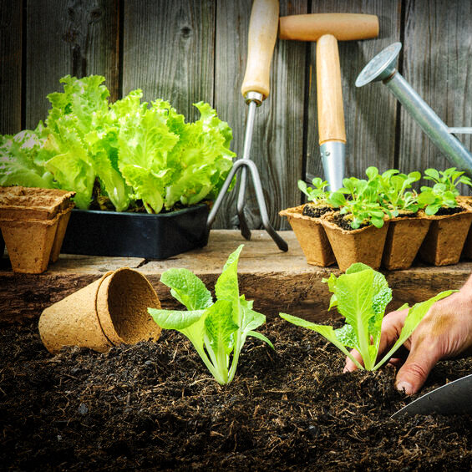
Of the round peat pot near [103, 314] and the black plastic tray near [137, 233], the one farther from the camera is the black plastic tray.
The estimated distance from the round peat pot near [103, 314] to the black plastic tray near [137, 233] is 19.2 cm.
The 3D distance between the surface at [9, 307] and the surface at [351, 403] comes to 43.5 cm.
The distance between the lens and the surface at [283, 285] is 107.0 cm.
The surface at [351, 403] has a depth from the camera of 82.4 cm.
